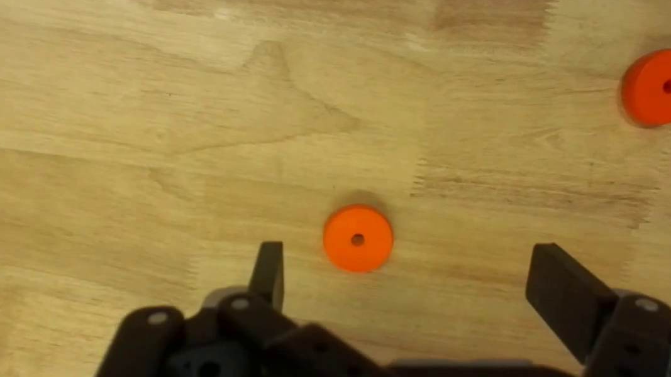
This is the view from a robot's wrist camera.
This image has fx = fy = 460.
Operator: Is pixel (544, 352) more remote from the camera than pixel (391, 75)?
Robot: yes
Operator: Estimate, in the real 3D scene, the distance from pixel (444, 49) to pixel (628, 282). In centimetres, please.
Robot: Taking depth into account, pixel (444, 49) and pixel (628, 282) are 17.0 centimeters apart.
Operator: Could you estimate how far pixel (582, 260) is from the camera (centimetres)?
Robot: Along the camera's viewing axis, pixel (582, 260) is 26.3 centimeters out.
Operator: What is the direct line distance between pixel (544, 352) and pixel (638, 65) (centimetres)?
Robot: Pixel (638, 65) lies at a distance from pixel (544, 352) of about 16.4 centimeters.
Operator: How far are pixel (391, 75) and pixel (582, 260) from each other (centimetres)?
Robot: Straight-line distance, pixel (391, 75) to pixel (582, 260): 15.0 centimeters.
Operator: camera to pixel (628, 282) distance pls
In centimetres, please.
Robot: The image puts pixel (628, 282) at a depth of 26.8 centimeters.
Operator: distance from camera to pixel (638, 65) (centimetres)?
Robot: Along the camera's viewing axis, pixel (638, 65) is 24.0 centimeters out.
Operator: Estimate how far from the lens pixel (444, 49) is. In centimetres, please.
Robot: The depth of pixel (444, 49) is 23.6 centimeters.
